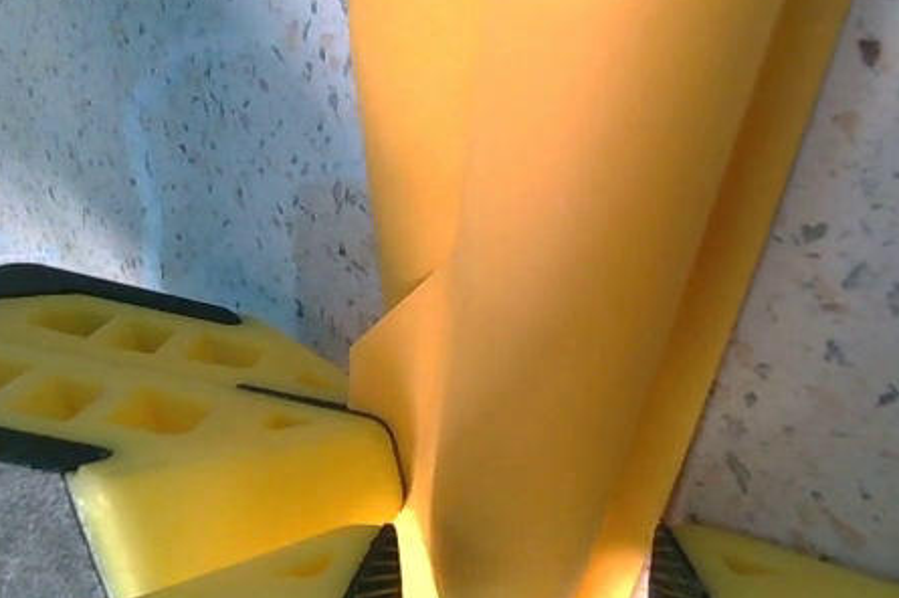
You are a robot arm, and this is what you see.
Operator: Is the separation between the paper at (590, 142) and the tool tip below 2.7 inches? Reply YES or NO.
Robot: YES
